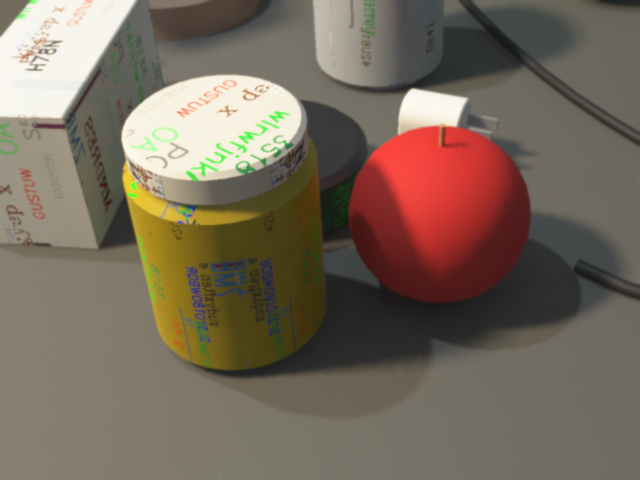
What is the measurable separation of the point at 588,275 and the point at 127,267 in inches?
8.61

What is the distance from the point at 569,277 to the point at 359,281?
0.320ft

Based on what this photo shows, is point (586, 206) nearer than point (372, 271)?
No

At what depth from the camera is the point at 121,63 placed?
478mm

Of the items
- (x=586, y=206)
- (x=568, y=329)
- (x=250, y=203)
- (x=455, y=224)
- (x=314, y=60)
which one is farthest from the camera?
(x=314, y=60)

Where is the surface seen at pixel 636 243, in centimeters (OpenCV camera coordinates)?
(15.2, 0.2, 44.4)

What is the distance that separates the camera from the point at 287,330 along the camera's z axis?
383 mm

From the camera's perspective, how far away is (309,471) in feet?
1.16

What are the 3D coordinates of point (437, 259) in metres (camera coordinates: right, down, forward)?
(0.048, 0.008, 0.376)

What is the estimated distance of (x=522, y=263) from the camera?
437mm

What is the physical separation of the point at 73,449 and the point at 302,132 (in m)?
0.16

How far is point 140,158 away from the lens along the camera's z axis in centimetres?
33.6

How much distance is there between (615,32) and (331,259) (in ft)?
0.93

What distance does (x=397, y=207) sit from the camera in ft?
1.24

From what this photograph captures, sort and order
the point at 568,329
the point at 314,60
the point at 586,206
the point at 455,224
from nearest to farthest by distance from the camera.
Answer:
the point at 455,224 → the point at 568,329 → the point at 586,206 → the point at 314,60

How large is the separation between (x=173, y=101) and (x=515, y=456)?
19.2 centimetres

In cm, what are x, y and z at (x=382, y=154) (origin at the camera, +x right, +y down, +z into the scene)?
(2.7, -3.7, 39.5)

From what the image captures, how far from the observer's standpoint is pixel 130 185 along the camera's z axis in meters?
0.35

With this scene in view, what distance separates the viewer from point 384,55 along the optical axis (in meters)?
0.54

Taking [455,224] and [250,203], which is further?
[455,224]

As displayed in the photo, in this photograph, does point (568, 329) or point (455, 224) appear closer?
point (455, 224)

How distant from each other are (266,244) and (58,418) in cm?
11.8

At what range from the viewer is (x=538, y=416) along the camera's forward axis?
369mm
